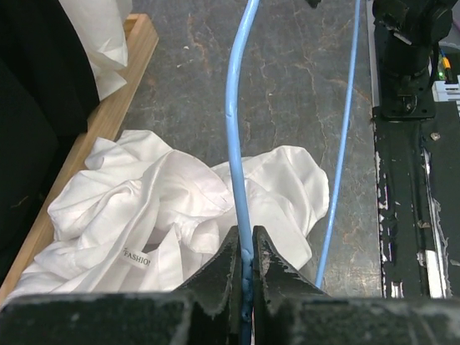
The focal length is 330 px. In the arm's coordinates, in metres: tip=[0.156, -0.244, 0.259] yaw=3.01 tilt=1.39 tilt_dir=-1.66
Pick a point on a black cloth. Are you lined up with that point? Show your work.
Black cloth: pixel (39, 93)
Going straight down, the gripper lands at: (292, 311)
Error right in the picture ≈ -0.237 m
Error up in the picture ≈ 0.197 m
Picture right, in the arm's axes = (cos(yaw), sin(yaw)) = (cos(3.01), sin(3.01)) = (-0.991, 0.131)
Picture up, in the arm's axes = (-sin(yaw), cos(yaw)) = (-0.131, -0.991)
Move = error right × picture right + error up × picture up = -0.237 × (-0.991, 0.131) + 0.197 × (-0.131, -0.991) = (0.209, -0.226) m
Target = tip + move = (0.156, -0.244) + (0.209, -0.226) = (0.365, -0.470) m
Length of the move = √(0.209² + (-0.226)²) = 0.308 m
Lined up (within 0.02 m)? 0.308 ≥ 0.02, so no
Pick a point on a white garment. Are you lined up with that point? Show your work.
White garment: pixel (146, 196)
Going straight down, the gripper lands at: (292, 311)
Error right in the picture ≈ -0.118 m
Error up in the picture ≈ 0.084 m
Picture right, in the arm's axes = (cos(yaw), sin(yaw)) = (cos(3.01), sin(3.01)) = (-0.991, 0.131)
Picture up, in the arm's axes = (-sin(yaw), cos(yaw)) = (-0.131, -0.991)
Move = error right × picture right + error up × picture up = -0.118 × (-0.991, 0.131) + 0.084 × (-0.131, -0.991) = (0.106, -0.099) m
Target = tip + move = (0.156, -0.244) + (0.106, -0.099) = (0.262, -0.343) m
Length of the move = √(0.106² + (-0.099)²) = 0.145 m
Lined up (within 0.02 m)? 0.145 ≥ 0.02, so no
